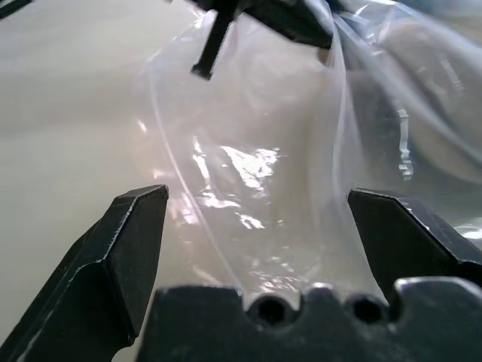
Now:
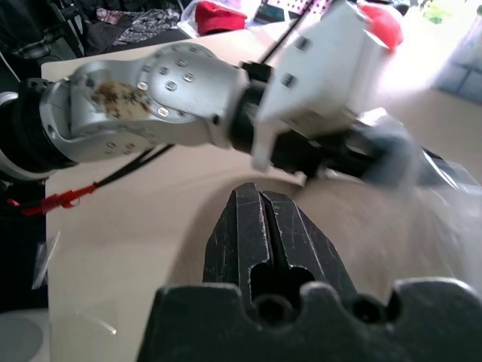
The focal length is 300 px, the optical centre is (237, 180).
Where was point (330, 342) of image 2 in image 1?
on the gripper
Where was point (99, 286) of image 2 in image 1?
out of view
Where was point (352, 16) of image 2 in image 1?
out of view
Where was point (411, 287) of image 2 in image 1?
on the gripper
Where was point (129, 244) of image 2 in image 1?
out of view
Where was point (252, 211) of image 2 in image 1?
on the gripper
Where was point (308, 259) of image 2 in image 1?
on the gripper
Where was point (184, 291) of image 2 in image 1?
on the gripper
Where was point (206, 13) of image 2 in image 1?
out of view
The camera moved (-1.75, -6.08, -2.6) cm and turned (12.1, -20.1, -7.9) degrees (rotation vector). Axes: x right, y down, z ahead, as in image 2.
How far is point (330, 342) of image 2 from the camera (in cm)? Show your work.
Match in image 1: it moves with the camera, so can't triangulate
Depth ≈ 5.0 cm
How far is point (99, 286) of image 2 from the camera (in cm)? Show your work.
Match in image 1: out of view, so can't triangulate
Depth ≈ 23.7 cm
